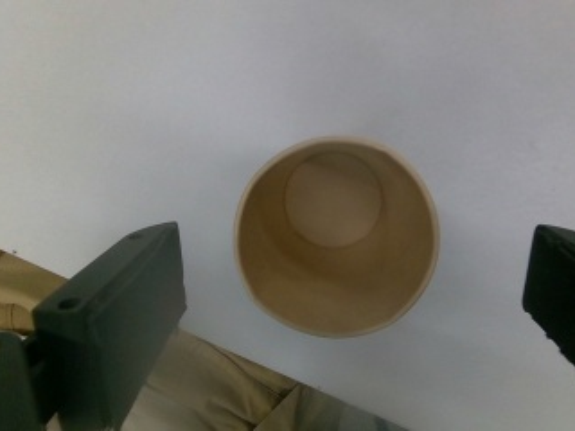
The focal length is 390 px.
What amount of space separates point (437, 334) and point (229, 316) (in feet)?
0.412

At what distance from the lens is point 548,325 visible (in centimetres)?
8.4

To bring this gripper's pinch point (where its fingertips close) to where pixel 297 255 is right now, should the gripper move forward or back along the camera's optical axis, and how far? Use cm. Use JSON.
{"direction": "forward", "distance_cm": 8.5}

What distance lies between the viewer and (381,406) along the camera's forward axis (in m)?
0.242

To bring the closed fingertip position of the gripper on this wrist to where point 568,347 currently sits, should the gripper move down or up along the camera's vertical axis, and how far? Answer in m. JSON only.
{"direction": "down", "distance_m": 0.022}

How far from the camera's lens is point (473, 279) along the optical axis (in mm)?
218

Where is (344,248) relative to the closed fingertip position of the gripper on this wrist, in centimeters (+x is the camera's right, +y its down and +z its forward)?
(1.4, 1.2, 10.3)

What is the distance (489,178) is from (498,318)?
84 millimetres

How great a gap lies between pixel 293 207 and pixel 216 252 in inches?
2.11

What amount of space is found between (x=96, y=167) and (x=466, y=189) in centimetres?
20.6

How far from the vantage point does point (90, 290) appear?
65 millimetres

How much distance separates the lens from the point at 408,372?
0.235 metres

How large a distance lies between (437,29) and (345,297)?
0.463 feet

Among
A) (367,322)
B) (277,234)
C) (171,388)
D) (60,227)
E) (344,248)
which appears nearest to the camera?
(367,322)

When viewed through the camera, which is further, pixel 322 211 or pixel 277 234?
pixel 322 211

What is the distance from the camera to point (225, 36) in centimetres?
20.3

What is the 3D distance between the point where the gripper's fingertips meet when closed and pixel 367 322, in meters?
0.049

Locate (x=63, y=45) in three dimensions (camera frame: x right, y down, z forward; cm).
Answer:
(-11.7, -8.9, 21.3)

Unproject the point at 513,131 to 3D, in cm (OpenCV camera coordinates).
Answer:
(12.0, -4.4, 19.8)

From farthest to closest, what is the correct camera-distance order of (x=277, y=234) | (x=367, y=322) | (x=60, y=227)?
1. (x=60, y=227)
2. (x=277, y=234)
3. (x=367, y=322)

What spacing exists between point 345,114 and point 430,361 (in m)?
0.156

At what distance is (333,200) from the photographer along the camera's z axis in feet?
0.698

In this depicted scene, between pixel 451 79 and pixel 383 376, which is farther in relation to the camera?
pixel 383 376

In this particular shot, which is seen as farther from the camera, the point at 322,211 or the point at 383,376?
the point at 383,376

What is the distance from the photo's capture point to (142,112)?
21.6cm

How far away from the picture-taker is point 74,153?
226 millimetres

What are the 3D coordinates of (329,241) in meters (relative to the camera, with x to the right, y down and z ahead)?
(0.024, 0.015, 0.218)
